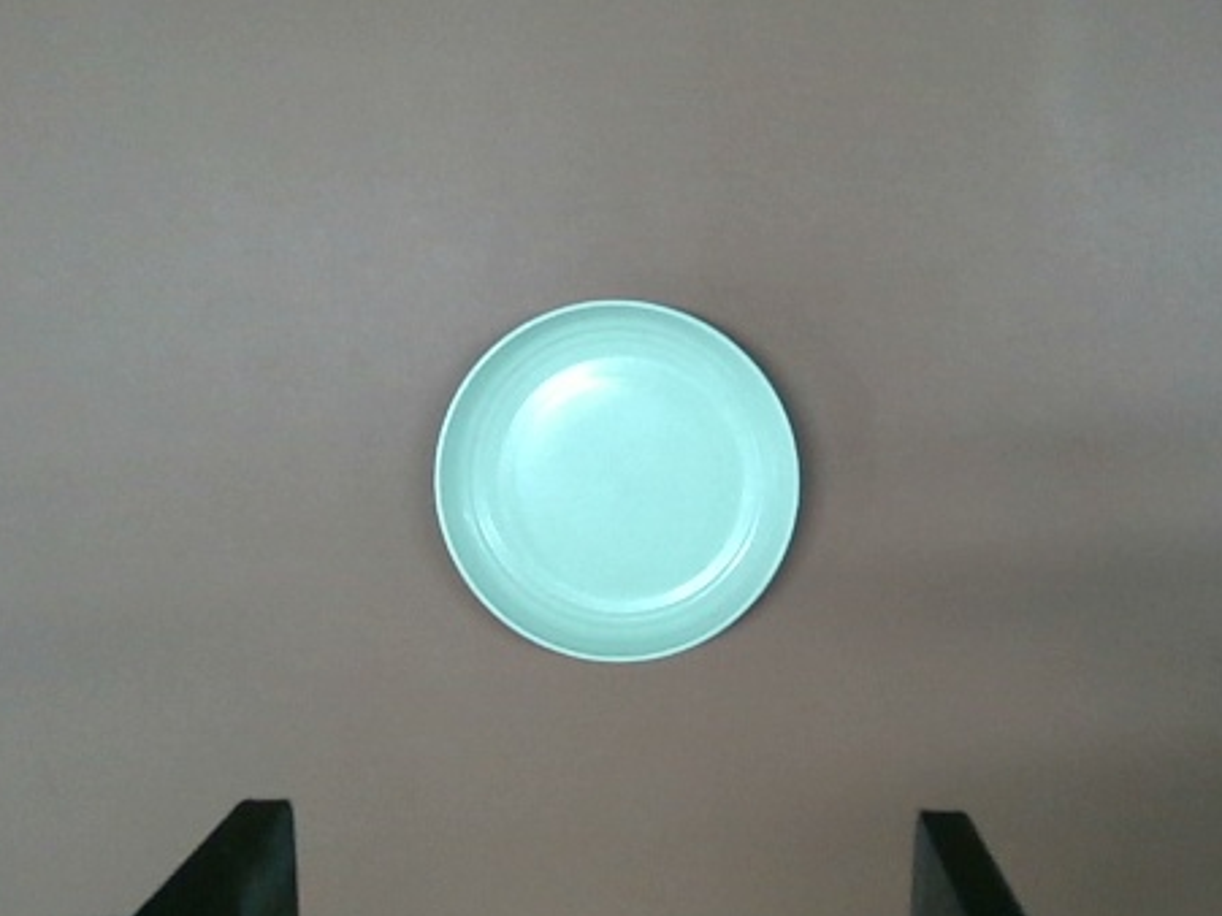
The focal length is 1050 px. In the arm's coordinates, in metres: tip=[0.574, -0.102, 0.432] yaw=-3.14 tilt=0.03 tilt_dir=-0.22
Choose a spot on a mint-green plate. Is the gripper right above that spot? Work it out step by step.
Mint-green plate: at (619, 481)
Where the gripper would land: (678, 512)
Gap right in the image ~ -0.033 m
Gap up in the image ~ 0.018 m
Image right, in the arm's axes = (cos(yaw), sin(yaw)) = (cos(-3.14), sin(-3.14)) = (-1.000, -0.002)
Image up, in the arm's axes = (-sin(yaw), cos(yaw)) = (0.002, -1.000)
Move = gap right * image right + gap up * image up = -0.033 * (-1.000, -0.002) + 0.018 * (0.002, -1.000) = (0.033, -0.018) m
Goal = tip + move = (0.574, -0.102) + (0.033, -0.018) = (0.607, -0.120) m
Length of the move = sqrt(0.033**2 + (-0.018)**2) = 0.038 m
Lined up (within 0.02 m)? 0.038 >= 0.02, so no
